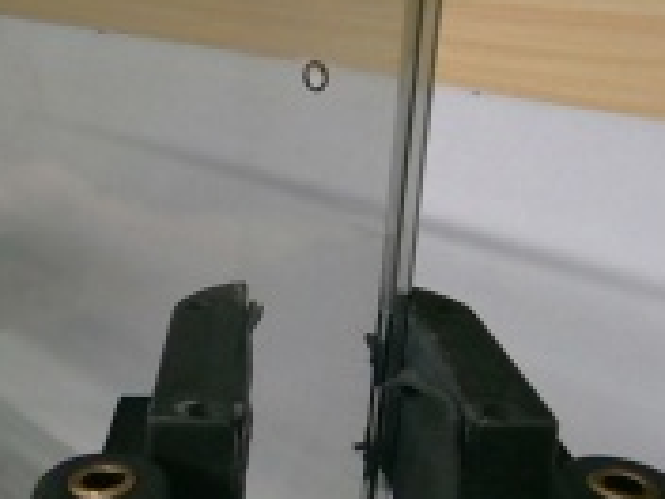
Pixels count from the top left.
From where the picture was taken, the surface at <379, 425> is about 93 mm away.
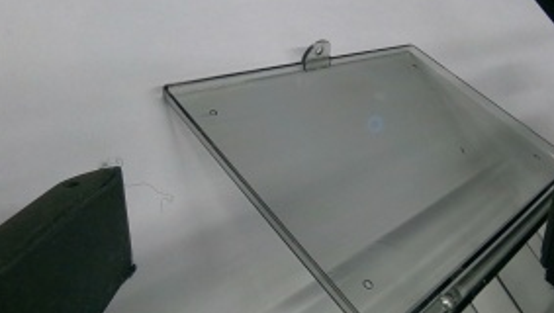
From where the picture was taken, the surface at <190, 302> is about 138 mm away.
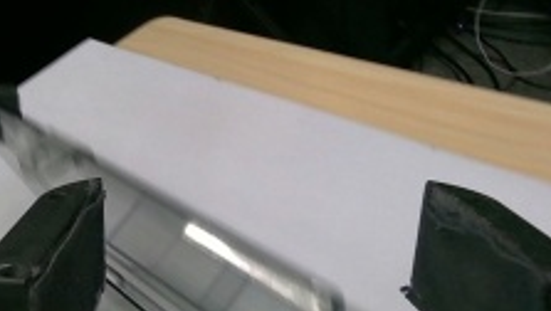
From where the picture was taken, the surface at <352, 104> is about 449 mm away.
